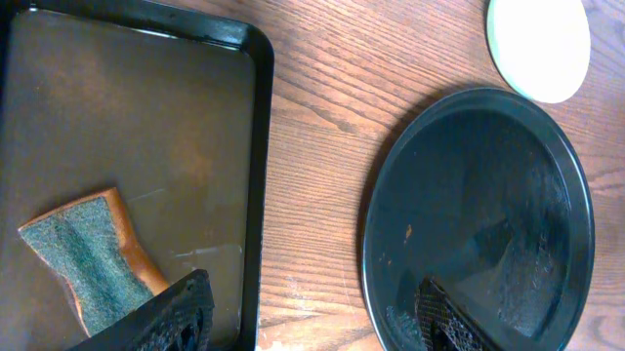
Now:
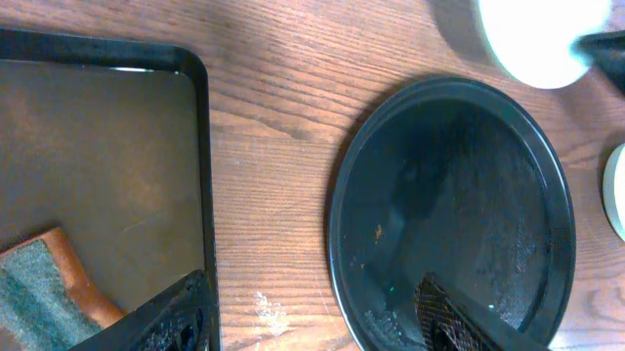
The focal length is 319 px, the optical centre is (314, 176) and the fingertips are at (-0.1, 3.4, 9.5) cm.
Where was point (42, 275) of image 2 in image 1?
[101, 231]
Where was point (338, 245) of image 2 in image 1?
[370, 239]
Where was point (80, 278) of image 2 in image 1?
[130, 239]
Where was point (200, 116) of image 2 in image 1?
[259, 97]
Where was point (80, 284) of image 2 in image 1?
[130, 245]
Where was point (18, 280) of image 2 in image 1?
[78, 232]
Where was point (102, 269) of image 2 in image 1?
[149, 233]
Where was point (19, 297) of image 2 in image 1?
[77, 249]
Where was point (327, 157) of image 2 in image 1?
[369, 152]
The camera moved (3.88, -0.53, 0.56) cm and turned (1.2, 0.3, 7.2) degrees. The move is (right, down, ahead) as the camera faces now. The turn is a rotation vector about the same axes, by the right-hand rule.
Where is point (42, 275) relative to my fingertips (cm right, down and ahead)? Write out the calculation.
Same point in image 1: (101, 231)
Lens distortion: small
Without the rotation = (101, 231) rotated by (-1.2, -0.3, -7.2) degrees = (107, 265)
Disparity in x = 107 - 42 = 65 px
Pixels from centre = 107 - 314 = -207 px
Depth = (focal length × move right - pixels from centre × move ahead) / disparity = (319 × 3.88 - (-207) × 0.56) / 65 = (1237.72 - (-115.92)) / 65 = 1353.64 / 65 = 20.8 cm
Right of the camera ≈ -18.0 cm
Down from the camera ≈ 6.6 cm
Offset = (right, down, depth) - fingertips = (-18.0, 6.6, 20.8) - (-0.1, 3.4, 9.5) = (-17.9, 3.2, 11.3) cm
If I closed now, would that point be between the fingertips? no
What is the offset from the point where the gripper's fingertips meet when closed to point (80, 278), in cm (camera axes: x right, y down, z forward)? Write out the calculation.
Same point in image 1: (130, 239)
Lens distortion: small
Without the rotation = (130, 239) rotated by (-1.2, -0.3, -7.2) degrees = (137, 269)
Disparity in x = 137 - 80 = 57 px
Pixels from centre = 137 - 314 = -177 px
Depth = (focal length × move right - pixels from centre × move ahead) / disparity = (319 × 3.88 - (-177) × 0.56) / 57 = (1237.72 - (-99.12)) / 57 = 1336.84 / 57 = 23.5 cm
Right of the camera ≈ -17.5 cm
Down from the camera ≈ 7.7 cm
Offset = (right, down, depth) - fingertips = (-17.5, 7.7, 23.5) - (-0.1, 3.4, 9.5) = (-17.4, 4.3, 14.0) cm
If I closed now, would that point be between the fingertips? no
